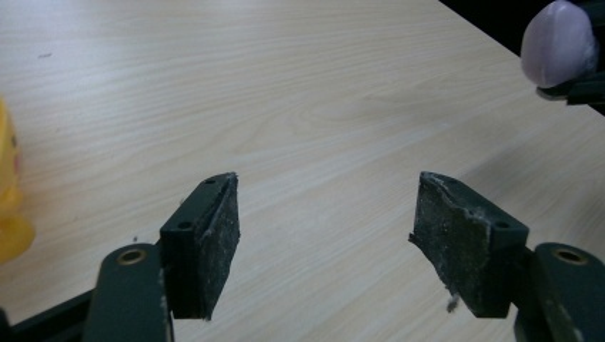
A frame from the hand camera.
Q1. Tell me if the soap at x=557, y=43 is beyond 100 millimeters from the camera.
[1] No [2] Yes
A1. [2]

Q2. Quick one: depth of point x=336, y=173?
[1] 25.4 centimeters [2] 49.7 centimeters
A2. [1]

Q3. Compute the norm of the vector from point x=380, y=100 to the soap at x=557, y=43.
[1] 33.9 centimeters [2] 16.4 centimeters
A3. [2]

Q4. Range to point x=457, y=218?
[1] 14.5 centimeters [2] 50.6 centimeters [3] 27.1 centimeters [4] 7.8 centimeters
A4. [4]

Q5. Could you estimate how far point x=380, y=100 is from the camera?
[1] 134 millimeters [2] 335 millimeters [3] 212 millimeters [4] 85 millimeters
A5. [2]

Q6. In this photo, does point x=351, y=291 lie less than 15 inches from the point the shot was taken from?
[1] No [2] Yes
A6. [2]

